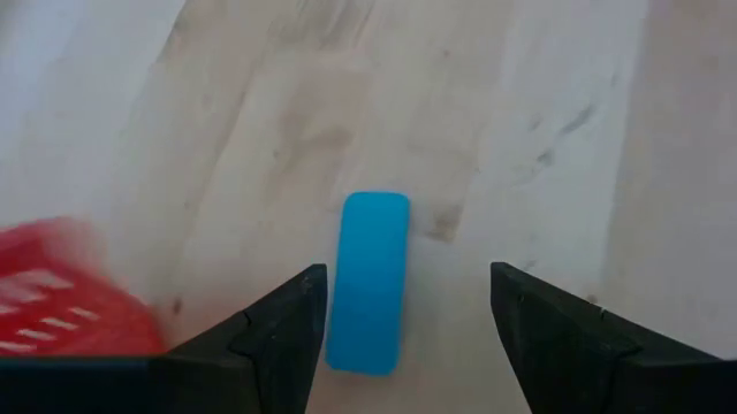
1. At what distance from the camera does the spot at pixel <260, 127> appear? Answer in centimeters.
14.2
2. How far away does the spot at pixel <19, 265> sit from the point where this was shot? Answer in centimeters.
13.5
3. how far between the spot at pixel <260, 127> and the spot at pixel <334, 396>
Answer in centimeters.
9.8
